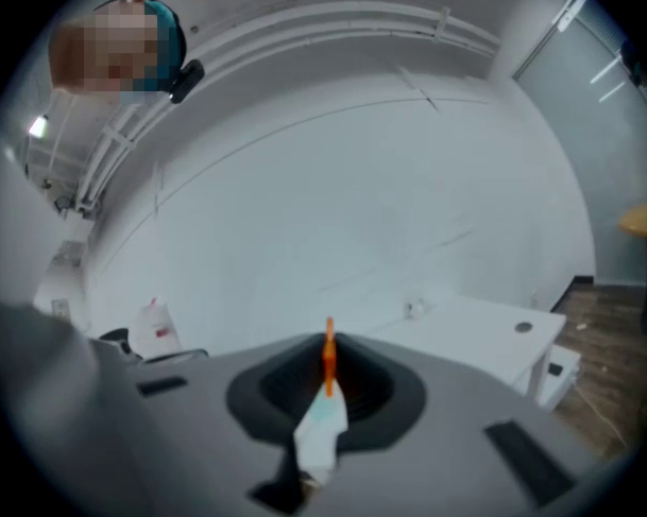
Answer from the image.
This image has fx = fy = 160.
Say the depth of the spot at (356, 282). about 0.785 m
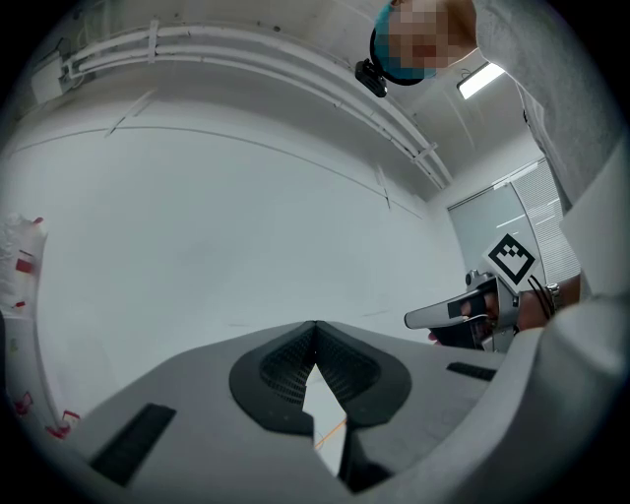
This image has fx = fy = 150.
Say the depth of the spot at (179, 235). about 0.489 m
